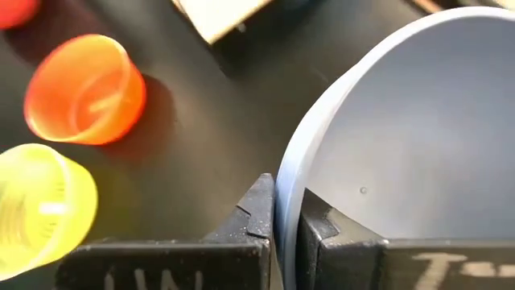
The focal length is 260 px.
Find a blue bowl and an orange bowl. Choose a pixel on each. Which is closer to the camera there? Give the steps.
Blue bowl: at (402, 145), depth: about 12.9 cm
Orange bowl: at (84, 89), depth: about 30.9 cm
Depths: 12.9 < 30.9
Closer: blue bowl
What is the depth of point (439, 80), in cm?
11.5
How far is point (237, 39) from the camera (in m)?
0.289
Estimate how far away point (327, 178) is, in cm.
11.9
